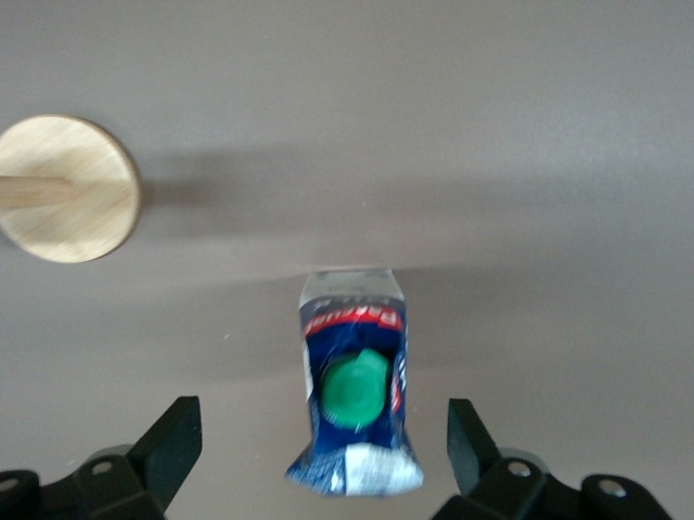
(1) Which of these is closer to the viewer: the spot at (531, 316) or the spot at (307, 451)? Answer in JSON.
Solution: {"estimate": "spot at (307, 451)"}
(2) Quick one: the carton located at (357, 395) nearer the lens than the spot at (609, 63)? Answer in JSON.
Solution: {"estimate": true}
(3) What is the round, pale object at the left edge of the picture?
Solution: It is a light wooden disc with a wooden rod sticking out from its middle.
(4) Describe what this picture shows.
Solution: A mostly blue carton with a green cap stands on a plain grey surface between two black gripper fingers, with a round wooden piece with a rod at the left.
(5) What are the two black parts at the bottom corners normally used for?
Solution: Gripping and picking up objects
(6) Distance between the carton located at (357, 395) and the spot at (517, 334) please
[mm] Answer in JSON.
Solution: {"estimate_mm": 258}
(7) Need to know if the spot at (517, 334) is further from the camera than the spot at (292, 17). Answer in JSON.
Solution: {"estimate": true}
